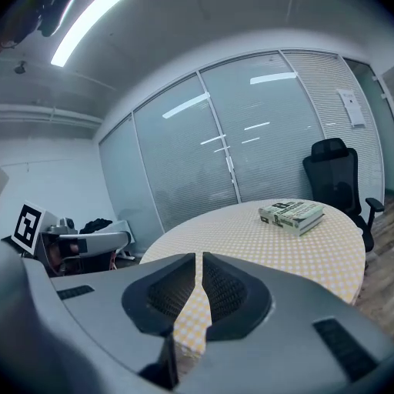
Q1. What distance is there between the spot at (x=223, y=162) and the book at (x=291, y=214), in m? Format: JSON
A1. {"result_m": 0.914}

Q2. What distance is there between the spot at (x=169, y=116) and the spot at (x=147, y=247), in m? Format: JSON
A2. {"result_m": 2.028}

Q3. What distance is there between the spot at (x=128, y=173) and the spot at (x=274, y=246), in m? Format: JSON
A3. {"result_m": 1.931}

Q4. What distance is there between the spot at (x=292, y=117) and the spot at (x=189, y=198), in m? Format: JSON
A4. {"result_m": 1.441}

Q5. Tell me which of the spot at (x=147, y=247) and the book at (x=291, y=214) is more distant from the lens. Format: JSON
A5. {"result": "spot at (x=147, y=247)"}

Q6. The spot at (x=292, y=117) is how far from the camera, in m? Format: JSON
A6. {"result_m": 0.823}

